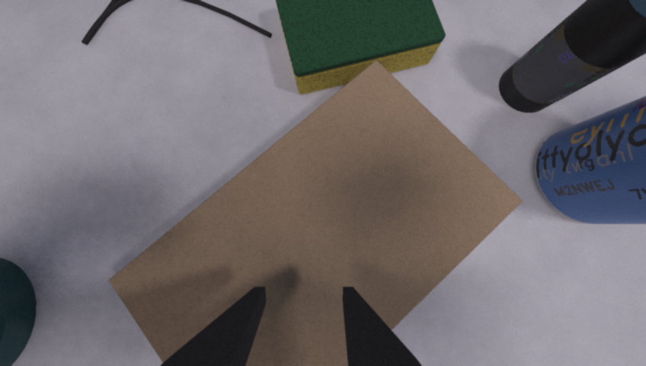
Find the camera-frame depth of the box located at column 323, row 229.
14.2 cm
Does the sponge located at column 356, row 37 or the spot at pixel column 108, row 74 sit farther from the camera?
the spot at pixel column 108, row 74
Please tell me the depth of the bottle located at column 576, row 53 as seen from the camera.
14.0 cm
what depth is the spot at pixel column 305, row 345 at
13.1 cm
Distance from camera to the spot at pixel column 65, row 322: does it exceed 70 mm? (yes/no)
yes
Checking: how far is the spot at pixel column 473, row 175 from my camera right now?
14.5 cm
